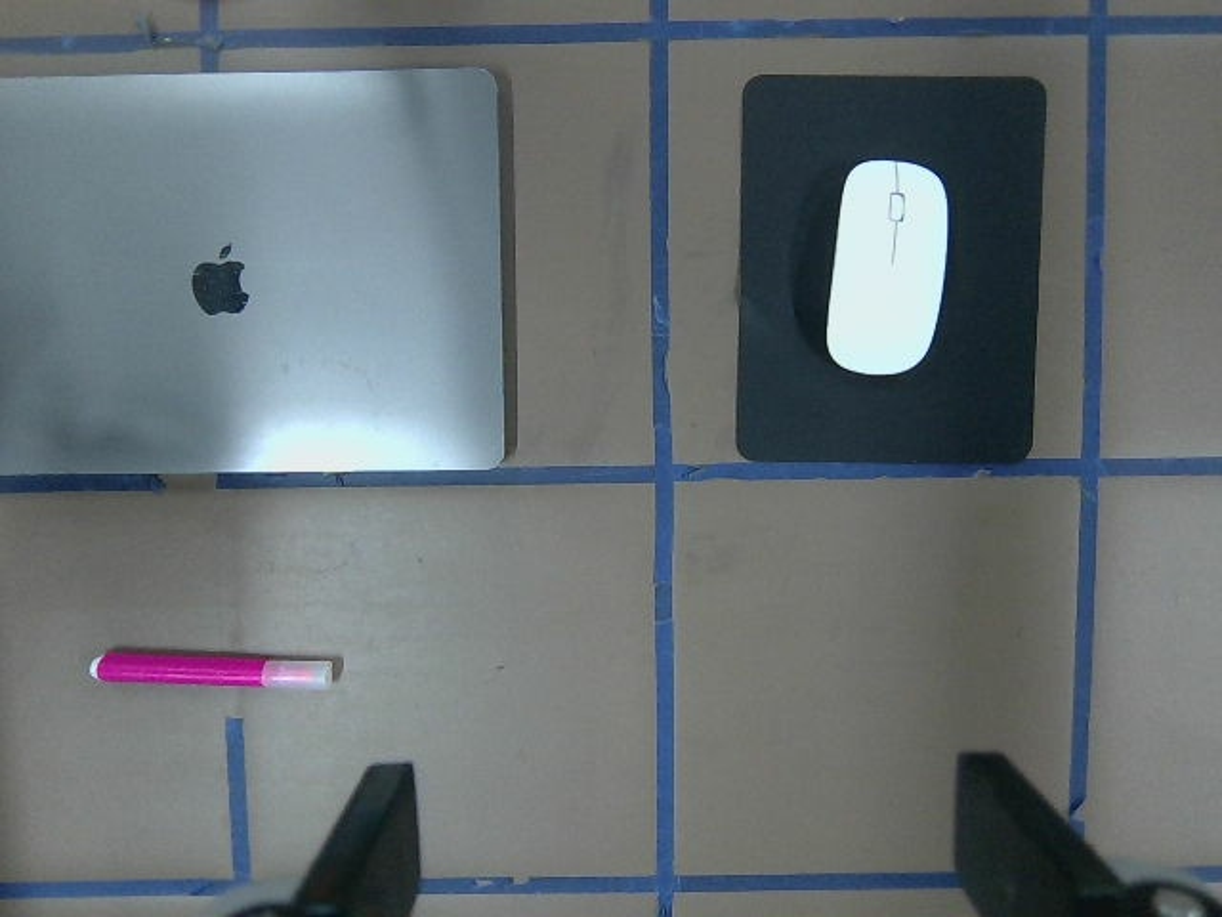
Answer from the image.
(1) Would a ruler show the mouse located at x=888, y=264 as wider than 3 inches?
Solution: no
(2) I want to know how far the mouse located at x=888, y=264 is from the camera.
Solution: 46.8 centimetres
